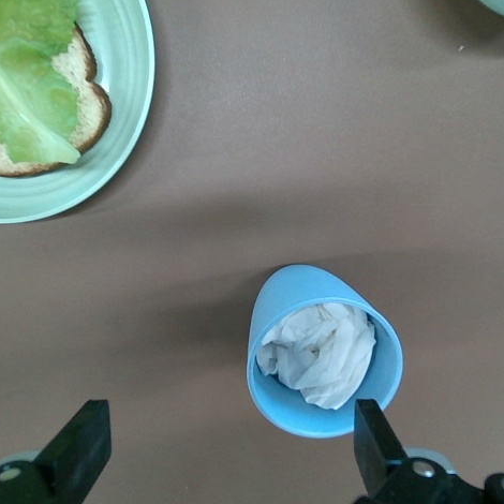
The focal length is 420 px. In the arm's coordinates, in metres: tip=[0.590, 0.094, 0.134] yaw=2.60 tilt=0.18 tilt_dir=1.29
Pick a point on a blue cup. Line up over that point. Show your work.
Blue cup: pixel (297, 286)
Where the gripper would land: (235, 285)
Gap right in the image ≈ 0.036 m
Gap up in the image ≈ 0.023 m
Image right, in the arm's axes = (cos(yaw), sin(yaw)) = (cos(2.60), sin(2.60)) = (-0.857, 0.516)
Image up, in the arm's axes = (-sin(yaw), cos(yaw)) = (-0.516, -0.857)
Move = gap right · image right + gap up · image up = 0.036 · (-0.857, 0.516) + 0.023 · (-0.516, -0.857) = (-0.043, -0.001) m
New position = tip + move = (0.590, 0.094) + (-0.043, -0.001) = (0.547, 0.093) m
Distance to move = √((-0.043)² + (-0.001)²) = 0.043 m
Lined up before moving (within 0.02 m)? 0.043 ≥ 0.02, so no
